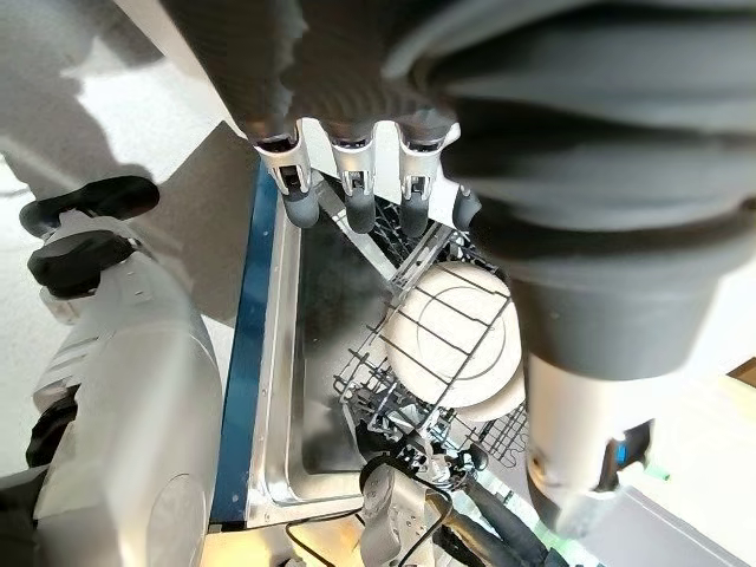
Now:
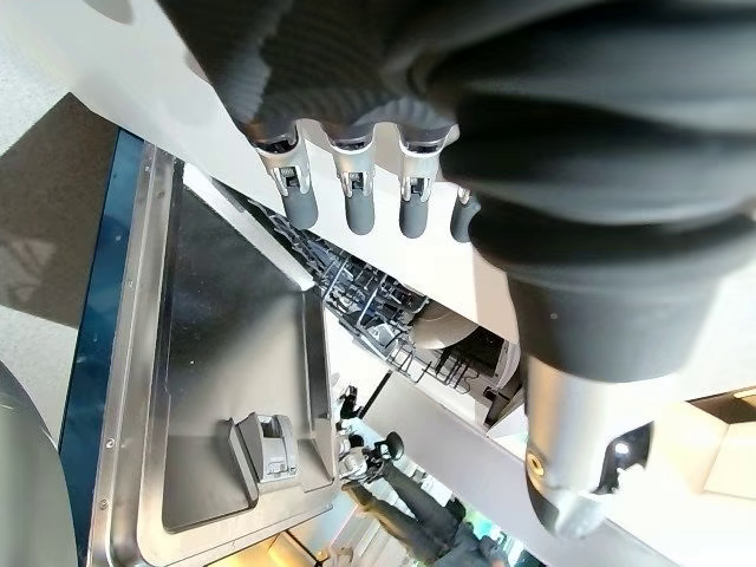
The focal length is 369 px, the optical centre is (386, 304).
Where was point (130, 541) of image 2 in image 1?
[280, 473]
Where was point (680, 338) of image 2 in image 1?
on the gripper
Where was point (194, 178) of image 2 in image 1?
hidden
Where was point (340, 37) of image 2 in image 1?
on the gripper
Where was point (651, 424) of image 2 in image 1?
on the gripper
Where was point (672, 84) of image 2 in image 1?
on the gripper
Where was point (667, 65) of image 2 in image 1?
on the gripper
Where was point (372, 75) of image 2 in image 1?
on the gripper
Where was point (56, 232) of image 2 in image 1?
[206, 237]
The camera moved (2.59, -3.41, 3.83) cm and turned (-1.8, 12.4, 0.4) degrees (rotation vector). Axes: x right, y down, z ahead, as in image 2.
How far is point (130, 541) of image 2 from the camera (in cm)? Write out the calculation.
Same point in image 1: (280, 473)
Lens distortion: small
With the camera's turn undone = (280, 473) rotated by (1.8, -12.4, -0.4) degrees = (190, 475)
Parallax in y = 475 - 541 = -66 px
Pixels from centre = 475 - 304 = 171 px
Depth = (focal length * move down - pixels from centre * move ahead) / parallax = (369 * (-3.41) - 171 * 3.83) / (-66) = (-1258.29 - 654.93) / (-66) = -1913.22 / (-66) = 29.0 cm
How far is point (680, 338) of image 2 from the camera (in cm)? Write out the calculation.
Same point in image 1: it moves with the camera, so can't triangulate
Depth by eye ≈ 6.7 cm
